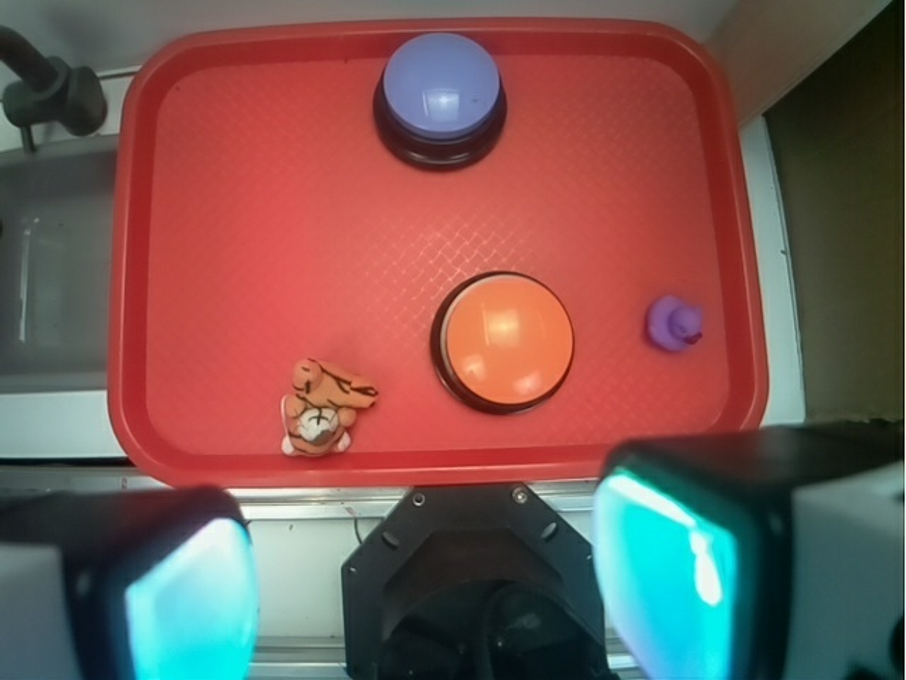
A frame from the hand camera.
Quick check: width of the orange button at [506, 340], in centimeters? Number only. 8.0
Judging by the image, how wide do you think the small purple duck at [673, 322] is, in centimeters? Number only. 3.4
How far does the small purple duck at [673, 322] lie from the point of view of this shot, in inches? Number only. 11.4
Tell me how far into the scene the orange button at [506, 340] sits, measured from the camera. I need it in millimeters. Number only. 265
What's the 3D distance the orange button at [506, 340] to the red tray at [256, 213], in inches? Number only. 7.2
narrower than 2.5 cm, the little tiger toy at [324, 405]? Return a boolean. False
